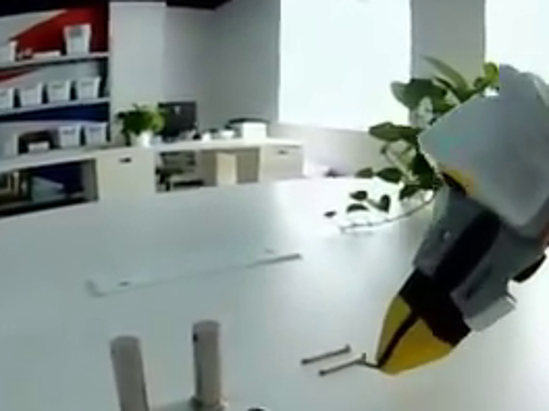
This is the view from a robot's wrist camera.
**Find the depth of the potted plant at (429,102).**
The depth is 0.90 m.

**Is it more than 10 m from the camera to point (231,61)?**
No.

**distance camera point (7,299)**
Around 0.46 m.

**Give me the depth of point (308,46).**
Close to 4.14 m.

